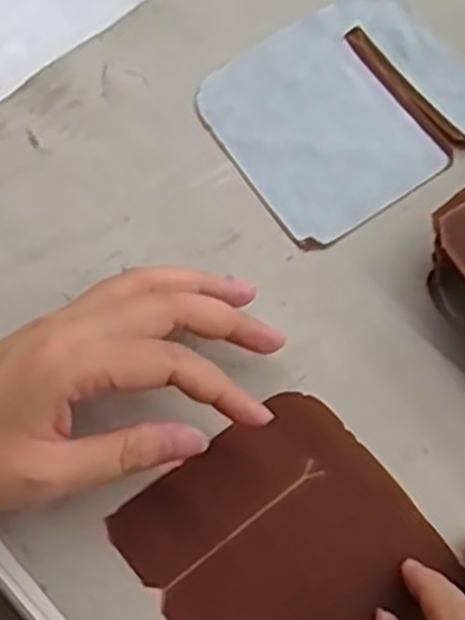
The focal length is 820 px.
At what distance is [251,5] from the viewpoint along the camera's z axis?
43.4 centimetres

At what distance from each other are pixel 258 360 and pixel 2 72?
0.196 m

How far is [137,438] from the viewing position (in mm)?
307

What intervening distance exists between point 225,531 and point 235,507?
0.037 feet

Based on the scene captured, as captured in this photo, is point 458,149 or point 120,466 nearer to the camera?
point 120,466

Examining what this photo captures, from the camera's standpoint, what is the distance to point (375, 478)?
1.131ft

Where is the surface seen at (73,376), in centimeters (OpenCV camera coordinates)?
(-5.7, 2.5, 29.7)

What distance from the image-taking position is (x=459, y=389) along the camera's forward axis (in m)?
0.363

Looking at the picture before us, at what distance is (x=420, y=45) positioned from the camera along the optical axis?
424mm

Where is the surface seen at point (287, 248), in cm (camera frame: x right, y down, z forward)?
(2.6, -2.8, 38.6)

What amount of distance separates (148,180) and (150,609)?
0.197 metres

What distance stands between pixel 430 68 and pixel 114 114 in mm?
161

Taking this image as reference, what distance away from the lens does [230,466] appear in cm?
34.7

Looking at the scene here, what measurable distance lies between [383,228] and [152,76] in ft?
0.456

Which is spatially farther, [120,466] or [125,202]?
[125,202]

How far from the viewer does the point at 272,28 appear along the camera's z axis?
42.9 cm

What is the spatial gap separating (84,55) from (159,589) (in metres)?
0.262

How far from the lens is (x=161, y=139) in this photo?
1.334ft

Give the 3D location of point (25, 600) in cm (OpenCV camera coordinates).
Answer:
(-8.3, 11.6, 32.4)

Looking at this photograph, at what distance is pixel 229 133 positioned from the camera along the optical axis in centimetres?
40.8
